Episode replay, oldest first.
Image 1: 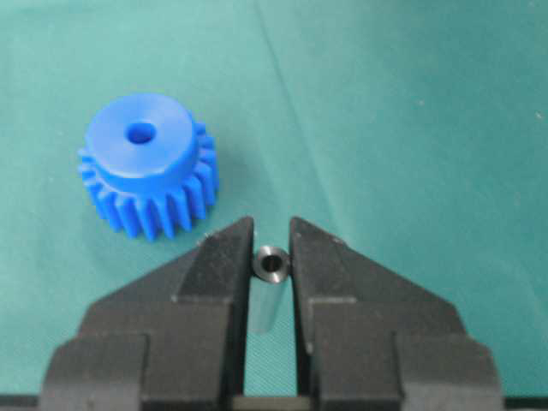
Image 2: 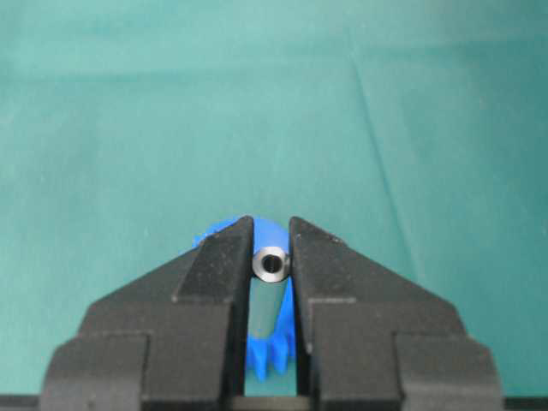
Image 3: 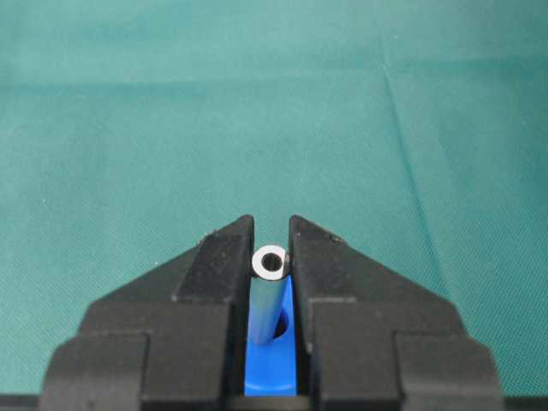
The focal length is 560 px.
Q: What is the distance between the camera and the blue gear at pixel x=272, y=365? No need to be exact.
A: 19cm
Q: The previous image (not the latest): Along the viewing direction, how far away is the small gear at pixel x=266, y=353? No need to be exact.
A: 23cm
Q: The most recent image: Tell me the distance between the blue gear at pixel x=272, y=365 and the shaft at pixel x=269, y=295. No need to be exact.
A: 5cm
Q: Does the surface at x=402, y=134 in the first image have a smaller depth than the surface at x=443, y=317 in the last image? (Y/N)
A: N
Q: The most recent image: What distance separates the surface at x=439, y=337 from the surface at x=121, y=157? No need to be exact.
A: 23cm
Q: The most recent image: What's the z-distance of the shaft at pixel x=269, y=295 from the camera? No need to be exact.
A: 15cm
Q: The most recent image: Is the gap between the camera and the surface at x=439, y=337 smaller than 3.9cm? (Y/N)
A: N
